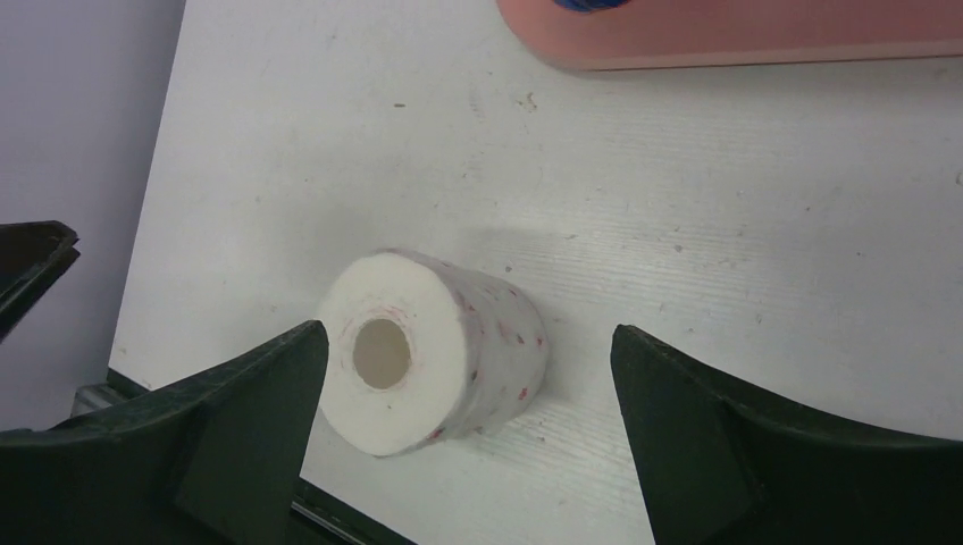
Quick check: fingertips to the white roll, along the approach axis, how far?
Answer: ~5.9 centimetres.
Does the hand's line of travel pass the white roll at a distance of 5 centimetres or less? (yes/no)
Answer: No.
